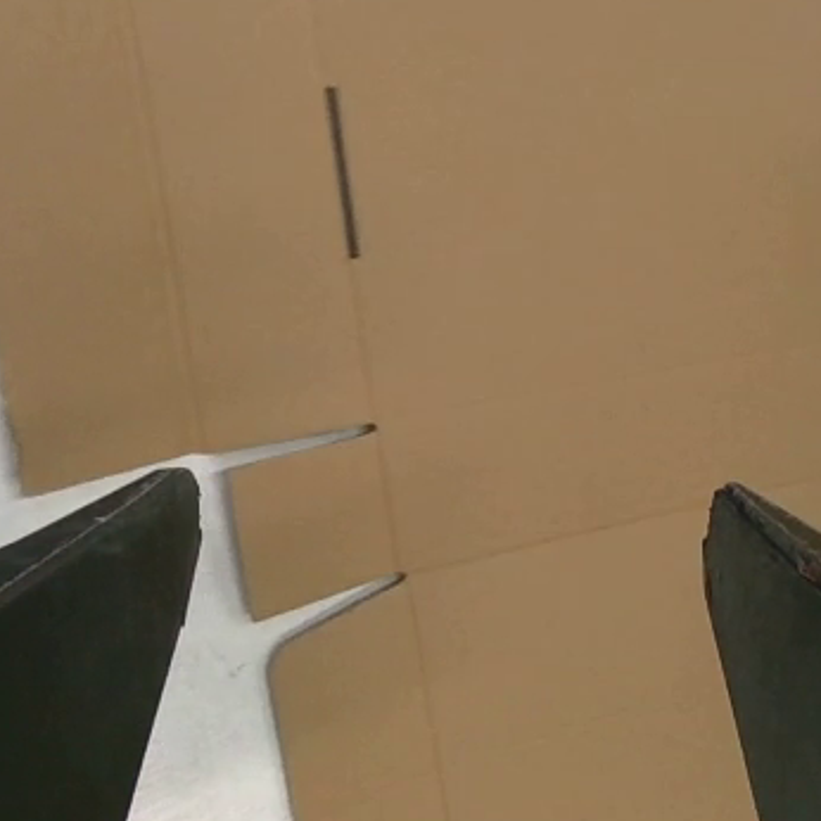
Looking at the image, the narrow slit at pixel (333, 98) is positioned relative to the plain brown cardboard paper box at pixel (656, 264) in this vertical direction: up.
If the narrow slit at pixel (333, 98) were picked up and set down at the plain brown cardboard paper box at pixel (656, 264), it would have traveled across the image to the right.
